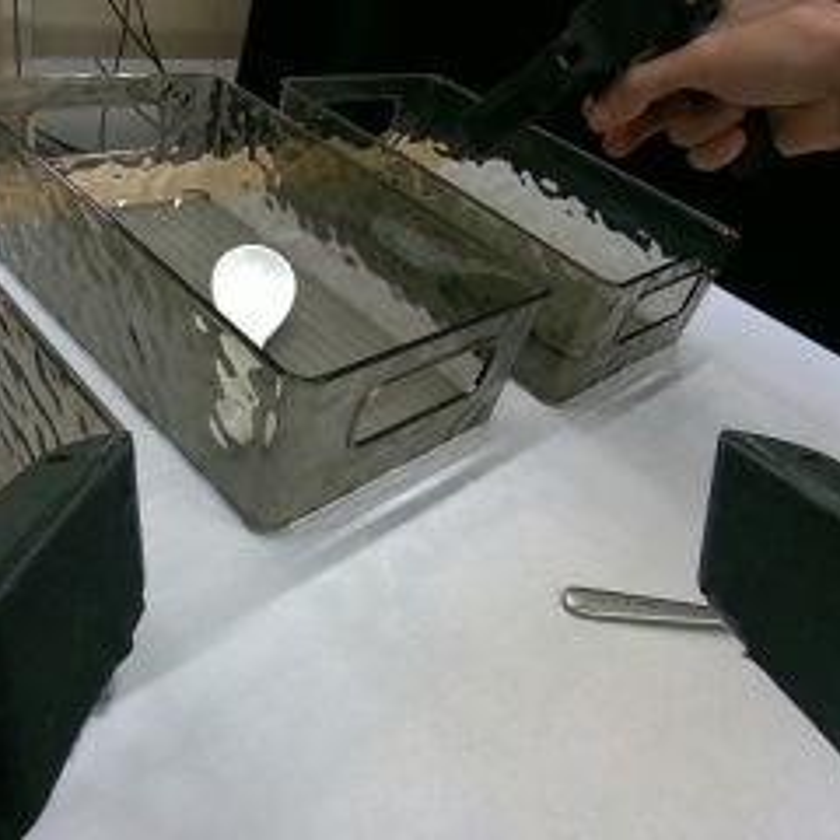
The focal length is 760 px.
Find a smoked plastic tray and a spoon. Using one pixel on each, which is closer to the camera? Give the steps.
Smoked plastic tray: at (299, 411), depth ≈ 24.9 cm
Spoon: at (253, 281), depth ≈ 38.8 cm
Compare the depths: 24.9 < 38.8
Closer to the camera: smoked plastic tray
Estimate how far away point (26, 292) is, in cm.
36.9
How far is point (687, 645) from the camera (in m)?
0.30
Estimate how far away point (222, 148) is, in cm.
46.8
